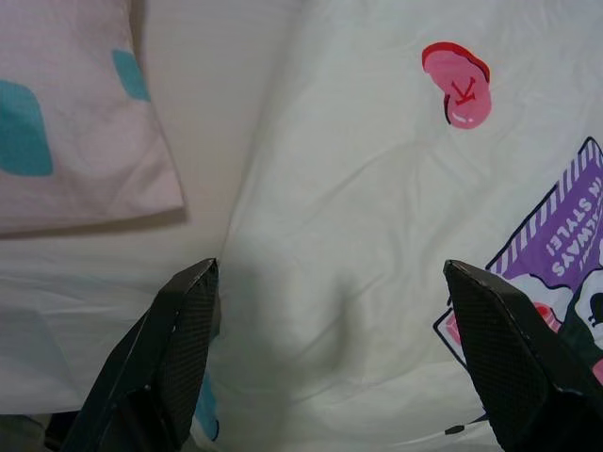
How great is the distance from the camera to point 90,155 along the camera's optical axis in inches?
8.03

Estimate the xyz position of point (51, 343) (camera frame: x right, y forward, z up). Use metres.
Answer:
(-0.184, 0.273, -0.090)

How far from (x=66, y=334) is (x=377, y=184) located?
25.1 centimetres

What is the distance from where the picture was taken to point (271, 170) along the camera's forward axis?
0.250m

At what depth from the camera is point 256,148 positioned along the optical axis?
0.272 meters

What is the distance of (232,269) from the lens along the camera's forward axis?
248mm

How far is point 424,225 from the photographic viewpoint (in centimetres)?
25.1

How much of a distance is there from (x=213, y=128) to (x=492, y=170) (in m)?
0.209

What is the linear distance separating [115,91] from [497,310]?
0.689ft

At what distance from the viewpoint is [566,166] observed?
0.278m

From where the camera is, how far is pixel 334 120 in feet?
0.866

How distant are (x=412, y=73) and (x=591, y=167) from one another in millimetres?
153

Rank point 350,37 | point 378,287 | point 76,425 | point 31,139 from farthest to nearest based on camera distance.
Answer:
point 350,37, point 378,287, point 31,139, point 76,425

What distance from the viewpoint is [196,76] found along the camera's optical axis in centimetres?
30.5

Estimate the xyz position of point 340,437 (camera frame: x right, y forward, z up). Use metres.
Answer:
(0.027, 0.263, -0.152)

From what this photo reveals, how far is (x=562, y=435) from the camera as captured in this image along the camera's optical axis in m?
0.067

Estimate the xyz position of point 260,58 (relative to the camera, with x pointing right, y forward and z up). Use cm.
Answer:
(-3.6, 32.0, 13.9)

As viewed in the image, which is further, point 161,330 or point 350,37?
point 350,37

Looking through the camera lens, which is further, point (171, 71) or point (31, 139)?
point (171, 71)

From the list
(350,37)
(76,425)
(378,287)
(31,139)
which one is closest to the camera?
(76,425)

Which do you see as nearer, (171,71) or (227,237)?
(227,237)

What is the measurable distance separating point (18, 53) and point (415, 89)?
24.8cm

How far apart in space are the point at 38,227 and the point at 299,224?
0.517 ft
